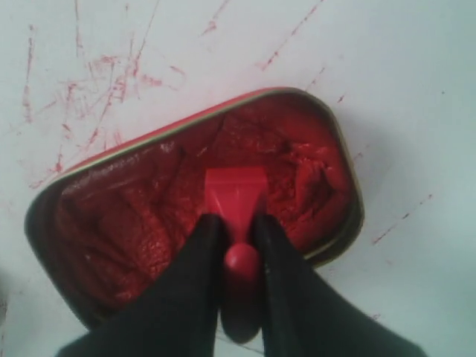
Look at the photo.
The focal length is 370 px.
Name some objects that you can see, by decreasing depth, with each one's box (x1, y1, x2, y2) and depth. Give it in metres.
- red paste: [55, 96, 351, 309]; 0.159 m
- red rectangular container: [25, 88, 364, 328]; 0.148 m

